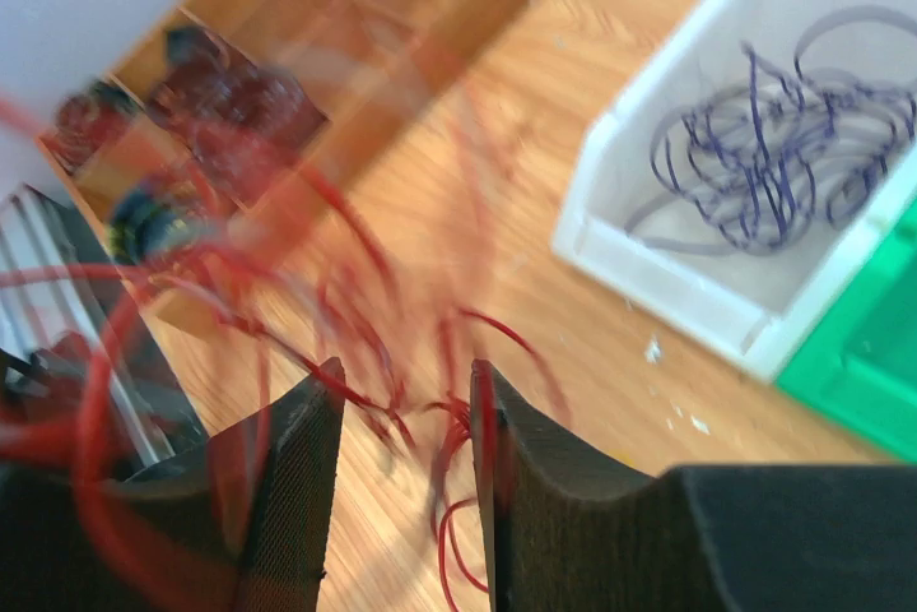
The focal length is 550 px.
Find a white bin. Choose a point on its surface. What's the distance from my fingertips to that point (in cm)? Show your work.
Where the fingertips would meet: pixel (408, 375), depth: about 14.9 cm
White bin: pixel (692, 296), depth: about 24.6 cm
Ahead = object depth - fingertip depth = 24.6 - 14.9 = 9.7 cm
Right of the fingertips: about 12.4 cm
Down from the fingertips: about -2.2 cm
Straight-line distance = sqrt(ahead^2 + right^2 + down^2) = sqrt(9.7^2 + 12.4^2 + (-2.2)^2) = 15.9 cm
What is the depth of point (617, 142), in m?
0.257
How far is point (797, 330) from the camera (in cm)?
21.7
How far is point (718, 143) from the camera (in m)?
0.302
